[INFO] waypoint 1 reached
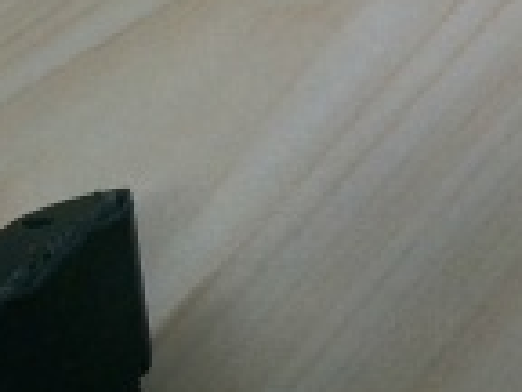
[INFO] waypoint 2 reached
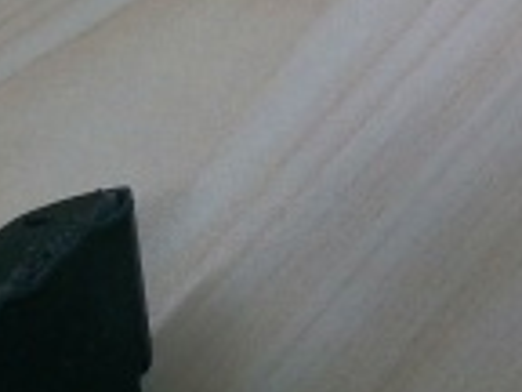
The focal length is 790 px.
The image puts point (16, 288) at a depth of 7.0 centimeters.
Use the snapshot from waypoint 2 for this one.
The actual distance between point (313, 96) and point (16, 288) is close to 5.8 centimeters.
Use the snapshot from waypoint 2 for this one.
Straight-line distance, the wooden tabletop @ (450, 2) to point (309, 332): 5.5 centimeters.
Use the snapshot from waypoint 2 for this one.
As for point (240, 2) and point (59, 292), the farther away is point (240, 2).
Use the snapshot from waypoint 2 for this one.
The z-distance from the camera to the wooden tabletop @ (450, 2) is 11.8 centimeters.
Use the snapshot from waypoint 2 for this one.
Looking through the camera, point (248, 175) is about 11.3 centimeters away.
